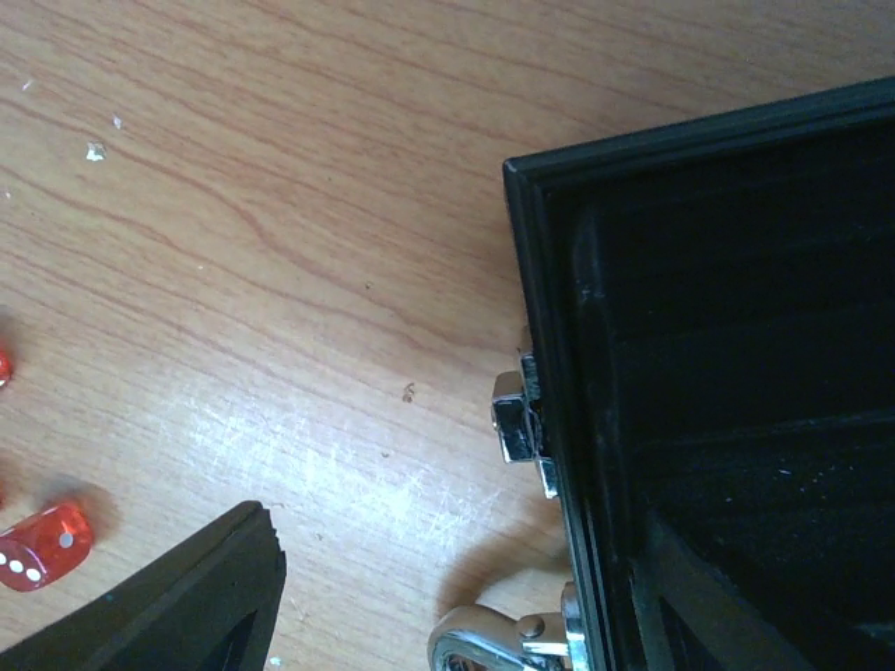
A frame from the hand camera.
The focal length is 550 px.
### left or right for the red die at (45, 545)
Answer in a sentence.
The answer is left.

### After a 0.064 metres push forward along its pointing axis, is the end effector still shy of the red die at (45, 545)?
No

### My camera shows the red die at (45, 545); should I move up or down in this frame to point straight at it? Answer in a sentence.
I'd say down.

